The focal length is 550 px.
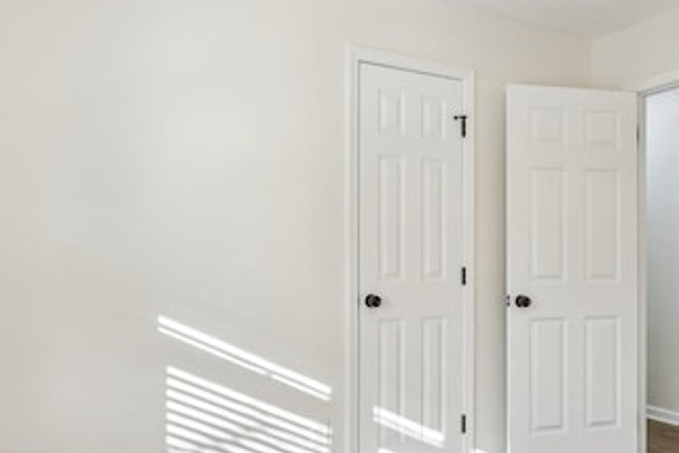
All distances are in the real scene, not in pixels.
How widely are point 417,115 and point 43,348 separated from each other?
2019 millimetres

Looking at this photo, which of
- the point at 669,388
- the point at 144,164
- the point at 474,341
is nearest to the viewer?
the point at 144,164

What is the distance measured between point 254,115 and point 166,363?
115 cm

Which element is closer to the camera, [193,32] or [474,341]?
[193,32]

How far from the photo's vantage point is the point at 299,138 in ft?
8.61

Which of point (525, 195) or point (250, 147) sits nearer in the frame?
point (250, 147)

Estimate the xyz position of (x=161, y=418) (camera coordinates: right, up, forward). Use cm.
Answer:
(-74, -80, 222)

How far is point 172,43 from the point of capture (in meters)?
2.41

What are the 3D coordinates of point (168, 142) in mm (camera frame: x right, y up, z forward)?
(-713, 332, 2353)

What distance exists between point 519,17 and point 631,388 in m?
2.20

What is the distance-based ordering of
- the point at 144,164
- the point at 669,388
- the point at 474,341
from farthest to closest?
1. the point at 669,388
2. the point at 474,341
3. the point at 144,164

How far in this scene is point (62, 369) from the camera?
2.09 m

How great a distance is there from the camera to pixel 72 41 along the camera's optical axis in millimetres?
2230

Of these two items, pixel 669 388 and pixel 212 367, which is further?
pixel 669 388

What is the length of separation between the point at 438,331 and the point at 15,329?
6.31ft

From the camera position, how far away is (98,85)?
7.40ft

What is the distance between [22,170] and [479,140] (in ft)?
7.20

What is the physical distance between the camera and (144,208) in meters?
2.28

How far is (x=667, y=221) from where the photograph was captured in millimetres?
4192

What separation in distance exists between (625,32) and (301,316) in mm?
2550

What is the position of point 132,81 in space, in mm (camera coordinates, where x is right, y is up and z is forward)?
(-839, 570, 2316)

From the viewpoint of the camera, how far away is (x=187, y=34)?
244 centimetres

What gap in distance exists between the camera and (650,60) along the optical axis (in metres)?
3.23
